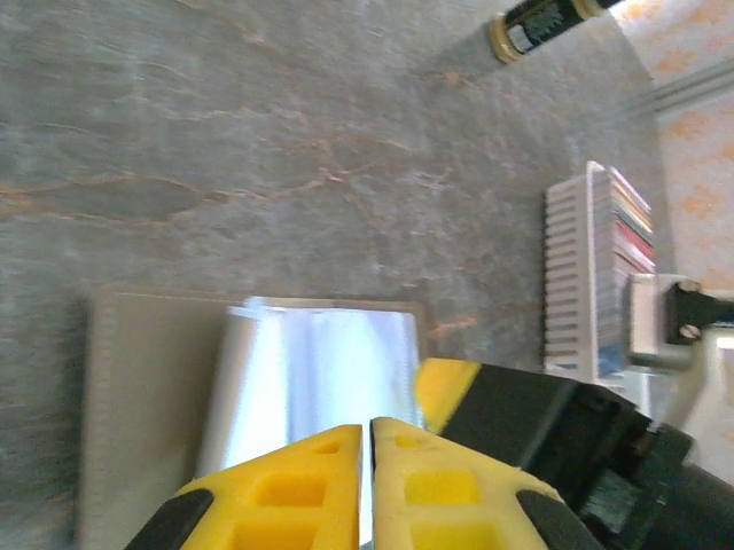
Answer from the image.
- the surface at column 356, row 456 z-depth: 0.07 m
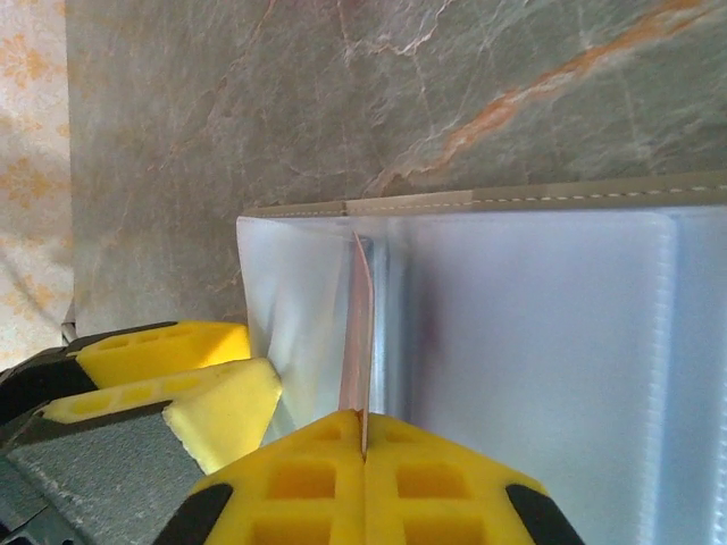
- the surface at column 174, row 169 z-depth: 0.24 m
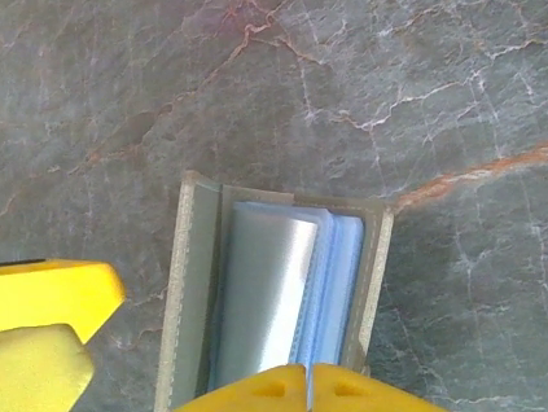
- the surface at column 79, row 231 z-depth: 0.29 m
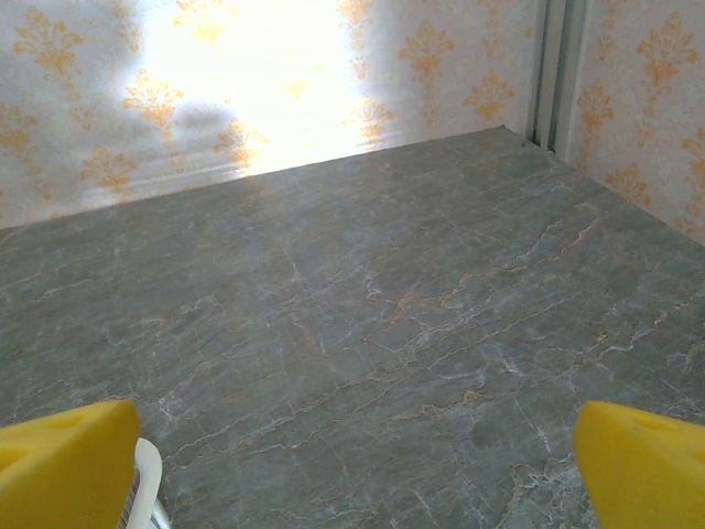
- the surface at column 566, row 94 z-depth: 0.46 m
